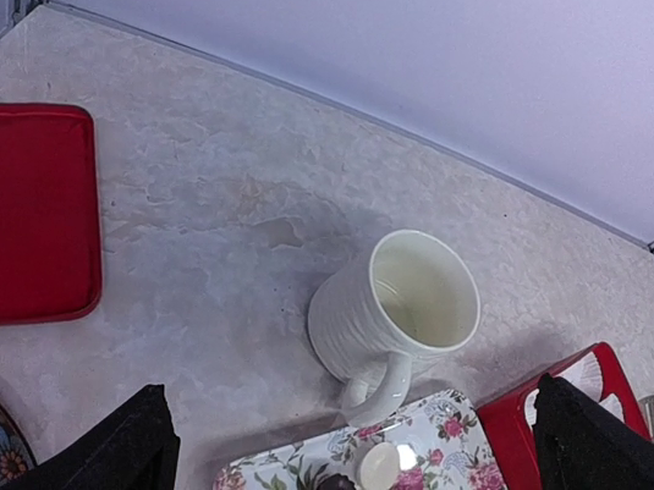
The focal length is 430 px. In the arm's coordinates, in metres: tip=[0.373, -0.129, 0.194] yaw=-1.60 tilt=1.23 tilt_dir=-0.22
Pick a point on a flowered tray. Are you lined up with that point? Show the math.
Flowered tray: at (438, 435)
Spot straight below the gripper: (209, 466)
Error right in the image ≈ 0.172 m
Error up in the image ≈ 0.034 m
Image right, in the arm's axes = (cos(yaw), sin(yaw)) = (cos(-1.60), sin(-1.60)) = (-0.029, -1.000)
Image up, in the arm's axes = (-sin(yaw), cos(yaw)) = (1.000, -0.029)
Move = error right × image right + error up × image up = 0.172 × (-0.029, -1.000) + 0.034 × (1.000, -0.029) = (0.029, -0.173) m
Goal = tip + move = (0.373, -0.129) + (0.029, -0.173) = (0.402, -0.302) m
Distance to move = √(0.029² + (-0.173)²) = 0.175 m
Lined up (within 0.02 m)? 0.175 ≥ 0.02, so no
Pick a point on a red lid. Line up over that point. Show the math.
Red lid: at (27, 214)
Spot straight below the gripper: (209, 466)
Error right in the image ≈ -0.160 m
Error up in the image ≈ 0.132 m
Image right, in the arm's axes = (cos(yaw), sin(yaw)) = (cos(-1.60), sin(-1.60)) = (-0.029, -1.000)
Image up, in the arm's axes = (-sin(yaw), cos(yaw)) = (1.000, -0.029)
Move = error right × image right + error up × image up = -0.160 × (-0.029, -1.000) + 0.132 × (1.000, -0.029) = (0.137, 0.156) m
Goal = tip + move = (0.373, -0.129) + (0.137, 0.156) = (0.510, 0.027) m
Distance to move = √(0.137² + 0.156²) = 0.208 m
Lined up to begin with (within 0.02 m)? 0.208 ≥ 0.02, so no
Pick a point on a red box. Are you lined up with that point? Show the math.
Red box: at (511, 440)
Spot straight below the gripper: (209, 466)
Error right in the image ≈ 0.214 m
Error up in the image ≈ 0.021 m
Image right, in the arm's axes = (cos(yaw), sin(yaw)) = (cos(-1.60), sin(-1.60)) = (-0.029, -1.000)
Image up, in the arm's axes = (-sin(yaw), cos(yaw)) = (1.000, -0.029)
Move = error right × image right + error up × image up = 0.214 × (-0.029, -1.000) + 0.021 × (1.000, -0.029) = (0.015, -0.215) m
Goal = tip + move = (0.373, -0.129) + (0.015, -0.215) = (0.388, -0.344) m
Distance to move = √(0.015² + (-0.215)²) = 0.216 m
Lined up (within 0.02 m)? 0.216 ≥ 0.02, so no
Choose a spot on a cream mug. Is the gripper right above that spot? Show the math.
Cream mug: at (400, 307)
Spot straight below the gripper: (209, 466)
Error right in the image ≈ 0.129 m
Error up in the image ≈ 0.133 m
Image right, in the arm's axes = (cos(yaw), sin(yaw)) = (cos(-1.60), sin(-1.60)) = (-0.029, -1.000)
Image up, in the arm's axes = (-sin(yaw), cos(yaw)) = (1.000, -0.029)
Move = error right × image right + error up × image up = 0.129 × (-0.029, -1.000) + 0.133 × (1.000, -0.029) = (0.129, -0.133) m
Goal = tip + move = (0.373, -0.129) + (0.129, -0.133) = (0.502, -0.262) m
Distance to move = √(0.129² + (-0.133)²) = 0.185 m
Lined up (within 0.02 m)? 0.185 ≥ 0.02, so no
